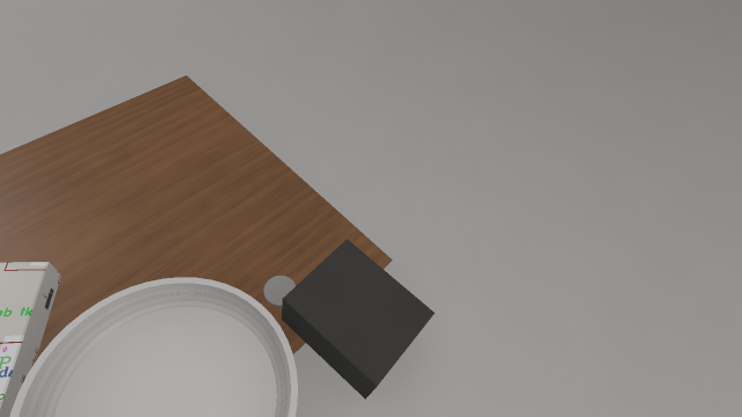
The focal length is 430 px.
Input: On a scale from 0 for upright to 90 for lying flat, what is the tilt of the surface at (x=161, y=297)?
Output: about 23°
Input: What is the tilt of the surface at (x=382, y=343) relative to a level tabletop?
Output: about 0°
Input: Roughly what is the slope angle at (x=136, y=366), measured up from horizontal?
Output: about 0°
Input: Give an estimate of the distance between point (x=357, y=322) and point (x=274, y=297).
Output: about 7 centimetres
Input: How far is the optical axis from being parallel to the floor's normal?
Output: about 36°
